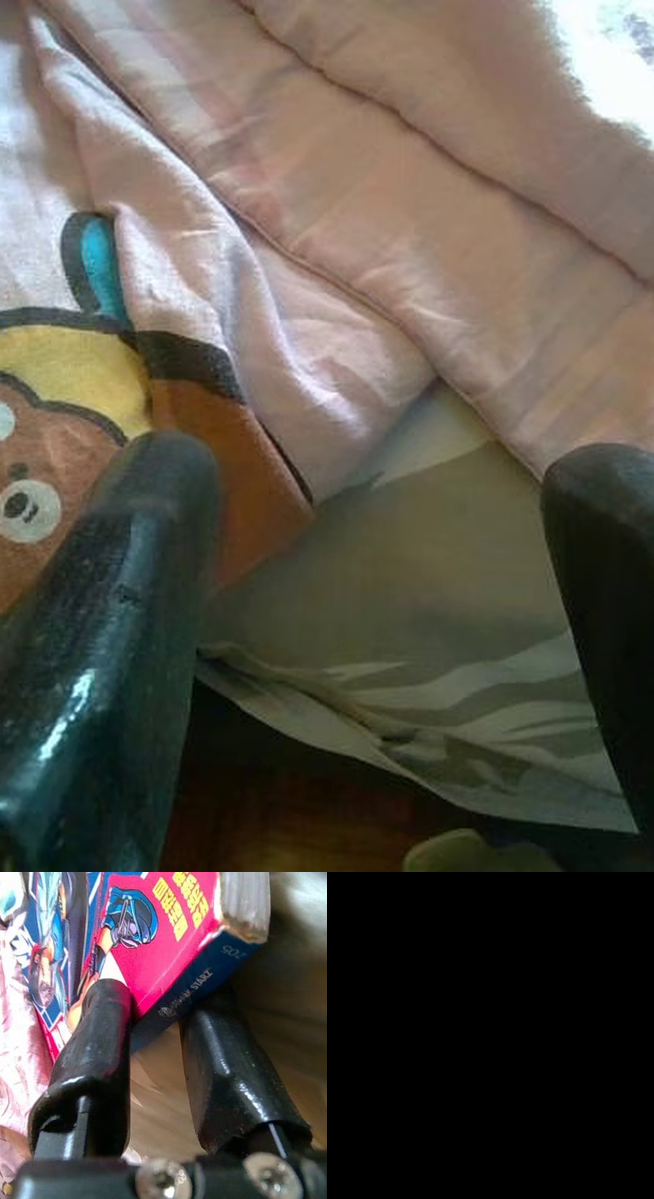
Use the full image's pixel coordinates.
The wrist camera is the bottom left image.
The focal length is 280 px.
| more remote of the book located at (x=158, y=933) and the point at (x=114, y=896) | point at (x=114, y=896) |
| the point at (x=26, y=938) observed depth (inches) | 9.1 |
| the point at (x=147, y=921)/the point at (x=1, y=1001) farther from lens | point at (x=1, y=1001) |
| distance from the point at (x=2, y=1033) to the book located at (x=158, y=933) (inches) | 7.8 |
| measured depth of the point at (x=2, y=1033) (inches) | 8.6 |
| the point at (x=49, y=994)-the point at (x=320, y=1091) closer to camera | point at (x=320, y=1091) |
